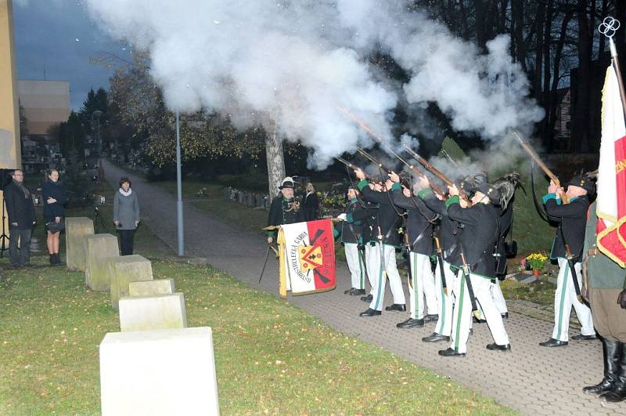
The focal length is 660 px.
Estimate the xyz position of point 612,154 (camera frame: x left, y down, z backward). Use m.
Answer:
(-2.67, -0.48, -5.88)

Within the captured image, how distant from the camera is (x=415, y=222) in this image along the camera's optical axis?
29.0 feet

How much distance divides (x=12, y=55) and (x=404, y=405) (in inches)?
602

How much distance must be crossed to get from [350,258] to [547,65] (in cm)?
2487

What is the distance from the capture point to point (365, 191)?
9.43 metres

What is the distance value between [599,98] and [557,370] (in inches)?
977

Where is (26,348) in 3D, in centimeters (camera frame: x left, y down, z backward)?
(331, 162, -762)

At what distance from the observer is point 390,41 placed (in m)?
10.3

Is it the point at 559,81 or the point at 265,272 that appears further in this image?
the point at 559,81

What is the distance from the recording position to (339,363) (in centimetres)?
700

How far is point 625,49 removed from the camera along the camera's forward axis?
23.8 metres

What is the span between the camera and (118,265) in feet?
30.8

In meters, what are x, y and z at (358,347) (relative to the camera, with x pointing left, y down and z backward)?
(-0.53, 1.62, -7.63)

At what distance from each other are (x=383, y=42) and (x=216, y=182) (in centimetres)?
3757

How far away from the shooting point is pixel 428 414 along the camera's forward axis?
5.57 meters

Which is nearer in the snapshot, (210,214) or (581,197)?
(581,197)

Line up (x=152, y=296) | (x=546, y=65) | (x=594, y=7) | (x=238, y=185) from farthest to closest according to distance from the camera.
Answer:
(x=238, y=185), (x=546, y=65), (x=594, y=7), (x=152, y=296)

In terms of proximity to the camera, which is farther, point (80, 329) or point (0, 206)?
point (0, 206)

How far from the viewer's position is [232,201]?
112 feet

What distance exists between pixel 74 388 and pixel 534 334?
5553 mm

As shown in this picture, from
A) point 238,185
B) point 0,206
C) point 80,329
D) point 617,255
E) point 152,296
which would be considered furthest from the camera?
point 238,185

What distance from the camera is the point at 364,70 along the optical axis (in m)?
10.3

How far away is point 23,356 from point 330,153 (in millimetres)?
5011
